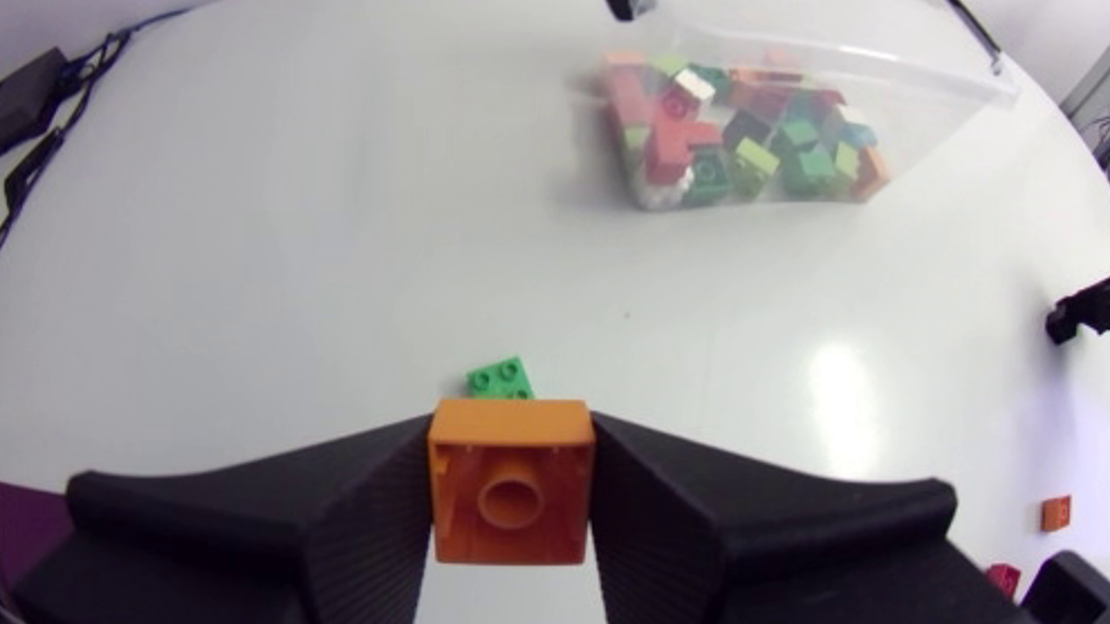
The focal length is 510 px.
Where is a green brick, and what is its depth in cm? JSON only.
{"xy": [498, 380], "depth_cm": 27.8}
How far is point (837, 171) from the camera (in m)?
0.302
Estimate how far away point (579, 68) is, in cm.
40.3
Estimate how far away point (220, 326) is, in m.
0.312
